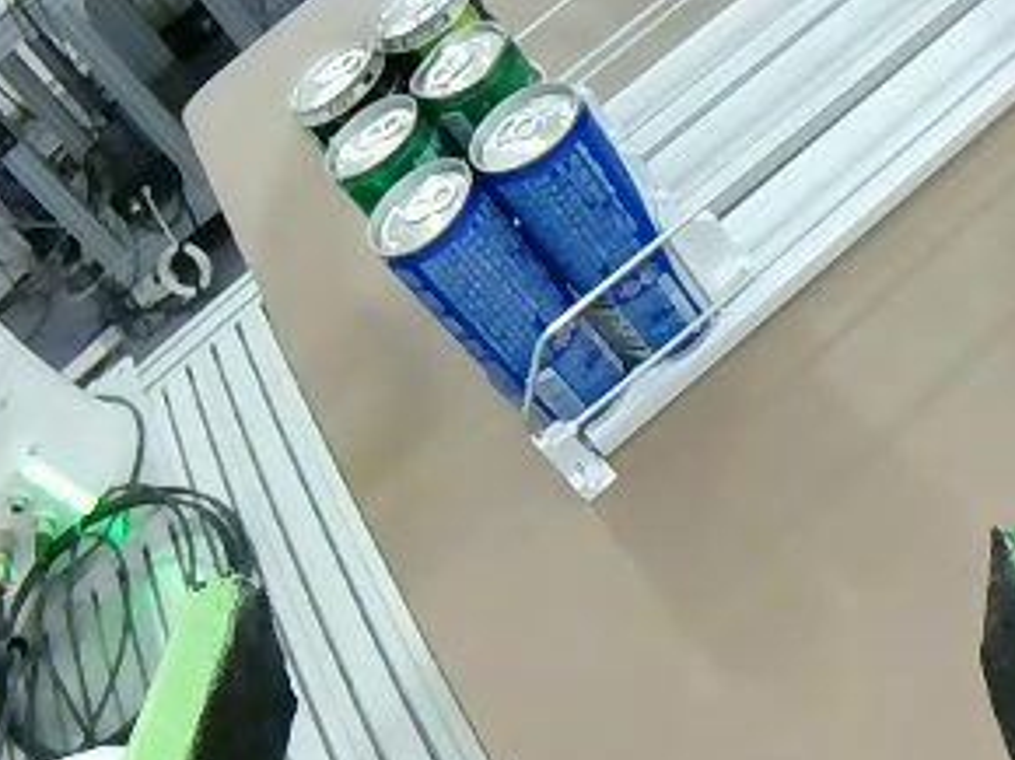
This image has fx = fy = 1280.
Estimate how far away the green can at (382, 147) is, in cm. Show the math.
True size ≈ 4.8 cm
Edges: (338, 182), (424, 116)
Size in pixels = √((424 - 338)² + (182 - 116)²) = 108 px
Depth = focal length · true size / size in pixels = 1280 · 4.8 / 108 = 56.9 cm
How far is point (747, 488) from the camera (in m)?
0.520
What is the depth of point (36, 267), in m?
3.035
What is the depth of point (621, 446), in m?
0.569
